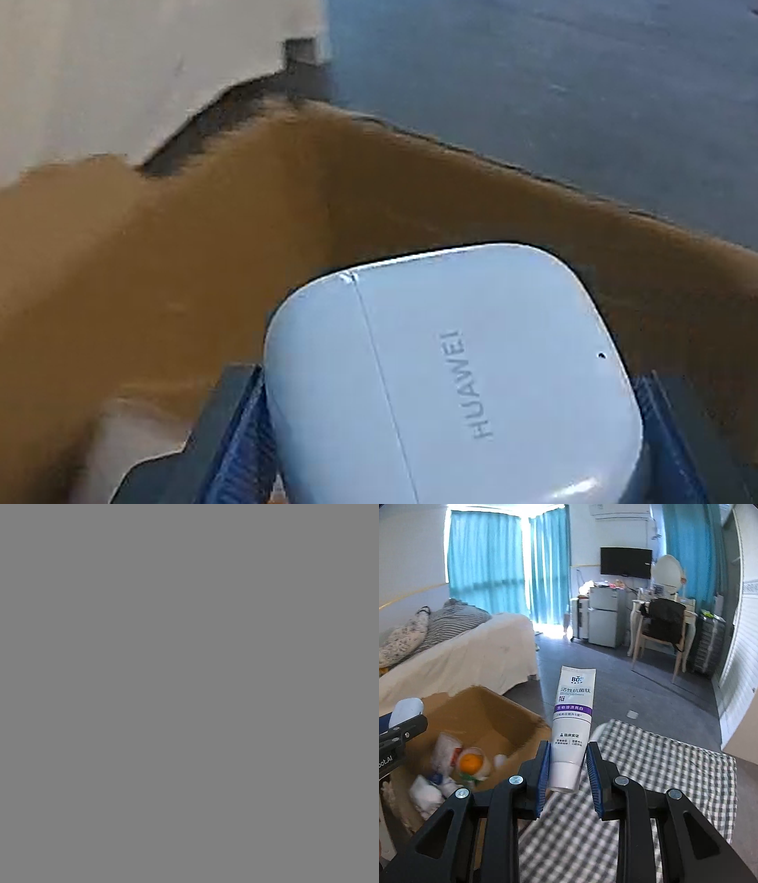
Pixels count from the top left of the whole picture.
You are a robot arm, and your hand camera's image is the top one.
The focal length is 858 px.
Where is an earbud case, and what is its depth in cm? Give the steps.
Pixel: (456, 422)
Endpoints: (276, 461), (634, 390)
Apparent span = sqrt((634 - 276)^2 + (461 - 390)^2) = 365 px
Physical span: about 4.6 cm
Depth = focal length * physical span / apparent span = 858 * 4.6 / 365 = 10.8 cm
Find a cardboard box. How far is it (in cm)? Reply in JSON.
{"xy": [487, 194], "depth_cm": 33.4}
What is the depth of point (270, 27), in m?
1.398
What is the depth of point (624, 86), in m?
1.567
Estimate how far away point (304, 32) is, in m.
1.491
